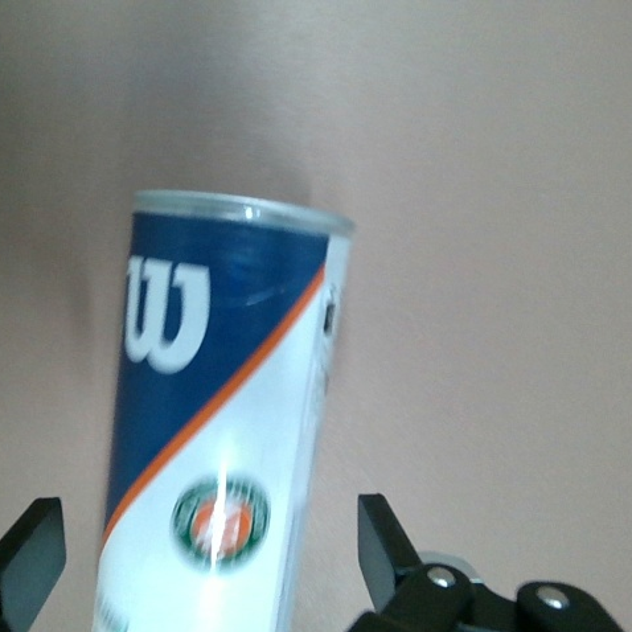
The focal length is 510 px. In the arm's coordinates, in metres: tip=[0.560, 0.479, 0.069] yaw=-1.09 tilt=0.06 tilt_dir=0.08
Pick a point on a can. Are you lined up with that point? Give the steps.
Can: at (237, 276)
Spot straight below the gripper: (211, 505)
Error right in the image ~ 0.009 m
Error up in the image ~ 0.072 m
Image right, in the arm's axes = (cos(yaw), sin(yaw)) = (cos(-1.09), sin(-1.09)) = (0.462, -0.887)
Image up, in the arm's axes = (-sin(yaw), cos(yaw)) = (0.887, 0.462)
Move = error right * image right + error up * image up = 0.009 * (0.462, -0.887) + 0.072 * (0.887, 0.462) = (0.068, 0.025) m
New position = tip + move = (0.560, 0.479) + (0.068, 0.025) = (0.628, 0.504) m
Distance to move = sqrt(0.068**2 + 0.025**2) = 0.072 m
Lined up (within 0.02 m)? 0.072 >= 0.02, so no
